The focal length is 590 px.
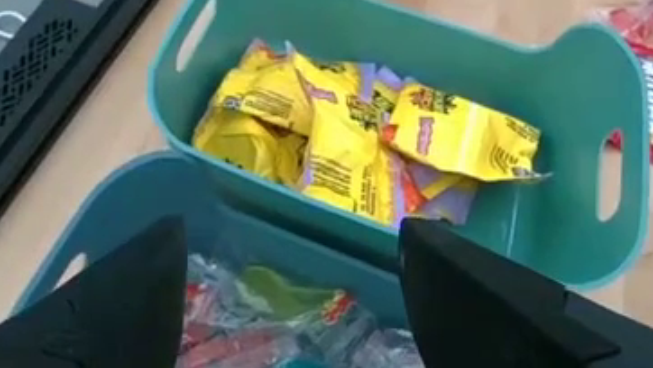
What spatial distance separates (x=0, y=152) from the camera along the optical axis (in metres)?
0.273

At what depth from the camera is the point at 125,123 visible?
311mm

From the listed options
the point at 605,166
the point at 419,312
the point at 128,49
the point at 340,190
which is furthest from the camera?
the point at 128,49

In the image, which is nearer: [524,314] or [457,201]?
[524,314]

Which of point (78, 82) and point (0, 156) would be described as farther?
point (78, 82)

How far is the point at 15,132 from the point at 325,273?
171 millimetres

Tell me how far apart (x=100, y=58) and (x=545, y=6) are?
29.7 cm

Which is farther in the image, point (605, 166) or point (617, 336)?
point (605, 166)

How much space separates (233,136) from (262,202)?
0.060 m

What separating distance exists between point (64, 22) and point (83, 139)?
0.455 metres

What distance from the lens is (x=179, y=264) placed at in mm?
93

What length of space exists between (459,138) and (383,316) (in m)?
0.097

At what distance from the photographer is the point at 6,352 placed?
0.184 feet

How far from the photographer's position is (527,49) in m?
0.314

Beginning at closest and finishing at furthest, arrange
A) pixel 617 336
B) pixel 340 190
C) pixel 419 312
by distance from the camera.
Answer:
pixel 617 336
pixel 419 312
pixel 340 190

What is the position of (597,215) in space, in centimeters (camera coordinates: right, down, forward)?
(11.5, 1.3, 26.8)

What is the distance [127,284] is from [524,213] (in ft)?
0.892

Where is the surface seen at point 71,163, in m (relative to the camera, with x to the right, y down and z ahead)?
(-0.135, -0.011, 0.294)

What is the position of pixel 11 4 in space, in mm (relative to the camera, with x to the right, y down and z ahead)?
(-800, -455, 1364)

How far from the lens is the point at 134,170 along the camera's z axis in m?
0.214

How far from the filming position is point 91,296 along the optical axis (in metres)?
0.069

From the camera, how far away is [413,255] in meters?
0.101

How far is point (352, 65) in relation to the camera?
336 mm
